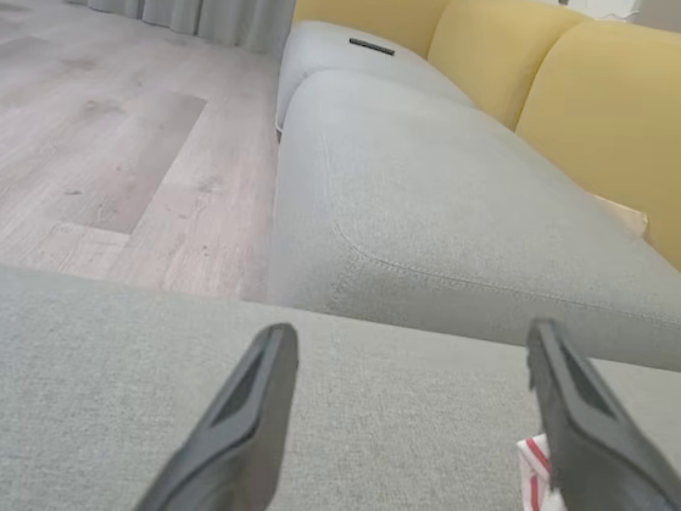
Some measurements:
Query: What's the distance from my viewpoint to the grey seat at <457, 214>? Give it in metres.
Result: Its depth is about 0.721 metres.
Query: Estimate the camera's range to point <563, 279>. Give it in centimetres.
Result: 66.9 centimetres from the camera.
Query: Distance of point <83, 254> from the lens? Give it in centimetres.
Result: It's roughly 112.6 centimetres from the lens.
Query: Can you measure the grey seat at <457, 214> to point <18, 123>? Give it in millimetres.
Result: The distance is about 1353 millimetres.
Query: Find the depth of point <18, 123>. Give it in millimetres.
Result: Looks like 1629 millimetres.
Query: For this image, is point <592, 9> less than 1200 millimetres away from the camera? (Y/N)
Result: N
